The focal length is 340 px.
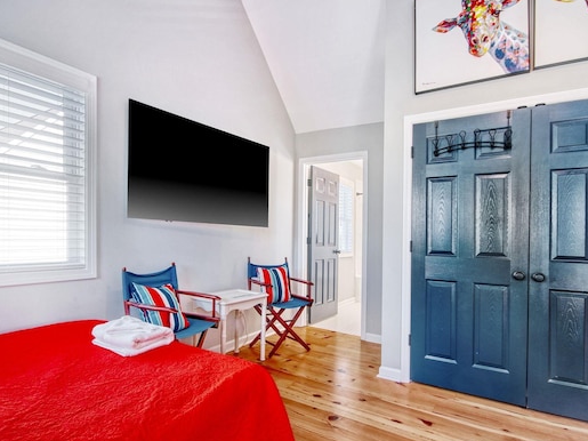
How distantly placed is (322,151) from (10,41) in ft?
10.3

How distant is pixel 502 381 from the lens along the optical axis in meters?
2.52

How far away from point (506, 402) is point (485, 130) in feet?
6.61

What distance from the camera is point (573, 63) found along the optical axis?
94.6 inches

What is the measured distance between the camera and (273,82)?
4187 mm

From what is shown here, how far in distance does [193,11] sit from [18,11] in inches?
59.3

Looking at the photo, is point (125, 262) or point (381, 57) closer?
point (125, 262)

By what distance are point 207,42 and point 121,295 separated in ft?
7.86

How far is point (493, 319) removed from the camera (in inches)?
101

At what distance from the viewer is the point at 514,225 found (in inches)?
99.8

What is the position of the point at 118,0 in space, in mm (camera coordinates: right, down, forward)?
(-1265, -1577, 2457)

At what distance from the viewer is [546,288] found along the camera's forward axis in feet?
7.94

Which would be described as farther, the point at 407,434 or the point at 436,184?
the point at 436,184

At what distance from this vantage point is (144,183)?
8.06 feet

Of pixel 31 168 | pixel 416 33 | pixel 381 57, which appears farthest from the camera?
pixel 381 57

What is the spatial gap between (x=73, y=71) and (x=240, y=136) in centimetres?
166

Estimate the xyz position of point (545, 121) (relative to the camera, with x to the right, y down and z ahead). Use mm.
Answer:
(1764, -692, 2447)

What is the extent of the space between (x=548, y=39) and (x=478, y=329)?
7.04ft

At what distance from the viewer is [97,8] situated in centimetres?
233

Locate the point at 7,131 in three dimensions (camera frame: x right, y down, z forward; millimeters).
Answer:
(-1618, -498, 1907)

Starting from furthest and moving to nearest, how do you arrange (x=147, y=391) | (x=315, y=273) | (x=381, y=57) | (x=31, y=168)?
(x=315, y=273) → (x=381, y=57) → (x=31, y=168) → (x=147, y=391)

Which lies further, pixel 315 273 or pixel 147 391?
pixel 315 273

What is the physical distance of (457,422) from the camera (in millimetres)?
2240
